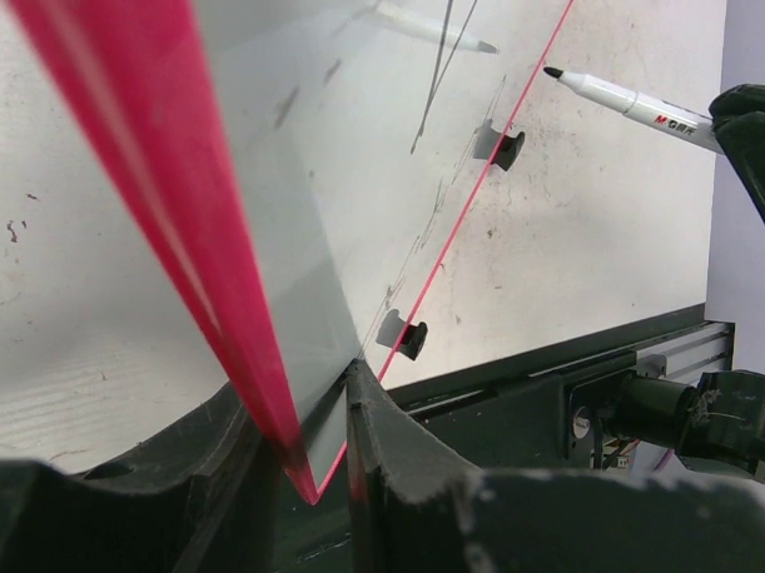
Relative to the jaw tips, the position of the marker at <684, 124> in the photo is higher.
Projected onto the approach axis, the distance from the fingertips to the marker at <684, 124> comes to 10.3 cm.
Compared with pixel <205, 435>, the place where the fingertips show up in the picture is higher.
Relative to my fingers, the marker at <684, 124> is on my right.
